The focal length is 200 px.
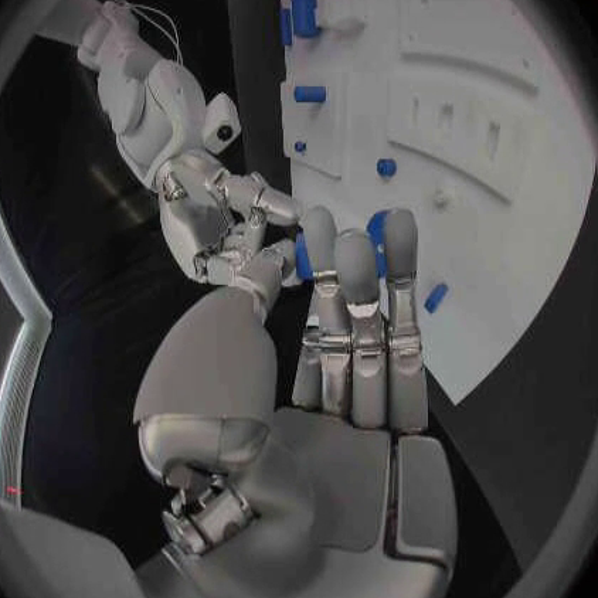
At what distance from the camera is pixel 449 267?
0.469 feet

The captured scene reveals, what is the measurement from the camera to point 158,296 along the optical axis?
2.814 feet

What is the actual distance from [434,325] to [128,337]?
1.102 meters

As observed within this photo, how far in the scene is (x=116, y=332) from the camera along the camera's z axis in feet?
2.327

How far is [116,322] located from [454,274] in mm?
1279

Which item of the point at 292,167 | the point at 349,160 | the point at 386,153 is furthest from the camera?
the point at 292,167

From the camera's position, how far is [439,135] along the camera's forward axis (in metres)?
0.104

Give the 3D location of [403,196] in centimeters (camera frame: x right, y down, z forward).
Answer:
(10.3, -8.0, 16.4)

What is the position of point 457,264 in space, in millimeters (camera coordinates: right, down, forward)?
(138, -24, 136)

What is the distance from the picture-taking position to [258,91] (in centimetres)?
34.5

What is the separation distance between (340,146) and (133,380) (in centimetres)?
90.3

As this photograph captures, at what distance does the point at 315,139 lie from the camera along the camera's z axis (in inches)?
9.06

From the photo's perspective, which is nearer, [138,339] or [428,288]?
[428,288]

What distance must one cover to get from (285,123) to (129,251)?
141.9 cm

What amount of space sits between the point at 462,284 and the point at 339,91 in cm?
20.0

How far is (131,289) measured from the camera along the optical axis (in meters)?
0.902

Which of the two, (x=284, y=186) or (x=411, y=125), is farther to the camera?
(x=284, y=186)

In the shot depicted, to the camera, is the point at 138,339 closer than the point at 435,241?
No

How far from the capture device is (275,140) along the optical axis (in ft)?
1.204

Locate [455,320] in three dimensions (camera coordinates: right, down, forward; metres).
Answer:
(0.151, 0.017, 0.151)

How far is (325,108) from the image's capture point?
19.0 centimetres

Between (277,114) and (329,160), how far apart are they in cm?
20.1

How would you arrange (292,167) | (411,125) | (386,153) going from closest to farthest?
(411,125) < (386,153) < (292,167)
